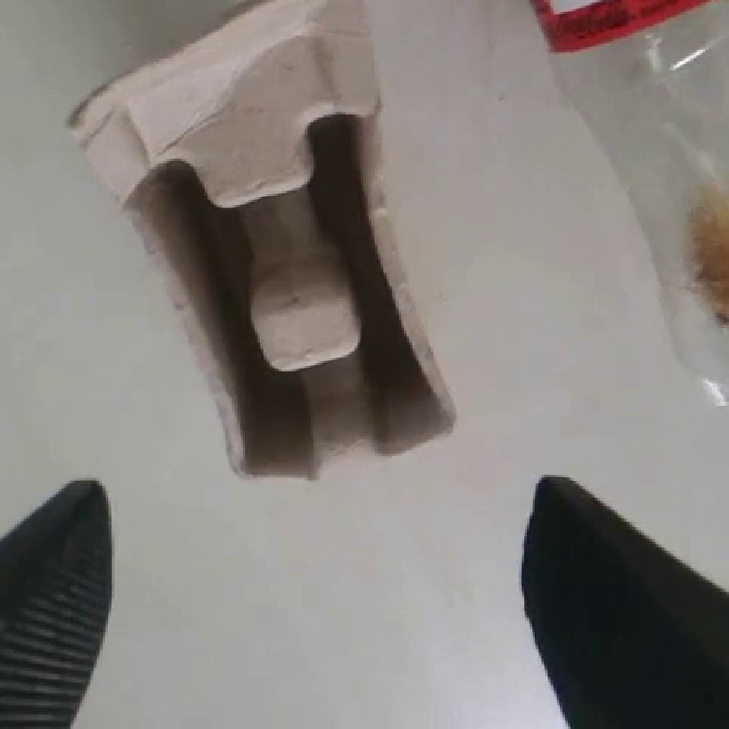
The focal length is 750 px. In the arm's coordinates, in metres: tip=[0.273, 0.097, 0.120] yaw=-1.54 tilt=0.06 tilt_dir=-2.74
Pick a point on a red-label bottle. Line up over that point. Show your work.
Red-label bottle: pixel (728, 230)
Going straight down, the gripper lands at: (312, 332)
Offset right in the image ≈ 0.130 m
Offset up in the image ≈ 0.016 m
Image right, in the arm's axes = (cos(yaw), sin(yaw)) = (cos(-1.54), sin(-1.54)) = (0.031, -1.000)
Image up, in the arm's axes = (-sin(yaw), cos(yaw)) = (1.000, 0.031)
Move = offset right × image right + offset up × image up = 0.130 × (0.031, -1.000) + 0.016 × (1.000, 0.031) = (0.020, -0.130) m
Goal = tip + move = (0.273, 0.097) + (0.020, -0.130) = (0.293, -0.033) m
Distance to move = √(0.020² + (-0.130)²) = 0.132 m
Lined up before moving (within 0.02 m)? 0.132 ≥ 0.02, so no
